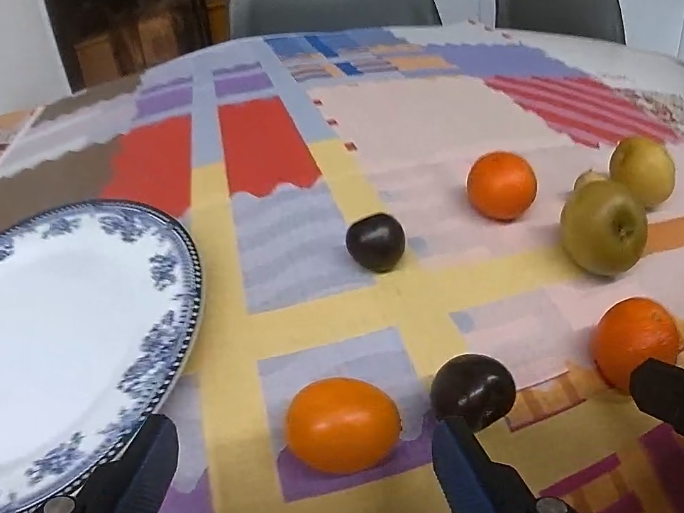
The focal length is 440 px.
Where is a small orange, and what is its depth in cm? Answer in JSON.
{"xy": [342, 426], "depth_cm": 12.9}
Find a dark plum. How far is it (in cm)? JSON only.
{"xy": [473, 394], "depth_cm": 13.4}
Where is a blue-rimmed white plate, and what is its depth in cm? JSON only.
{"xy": [40, 352], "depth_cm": 18.8}
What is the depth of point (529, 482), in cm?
13.1
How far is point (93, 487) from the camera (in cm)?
7.9
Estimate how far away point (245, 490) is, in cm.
14.2
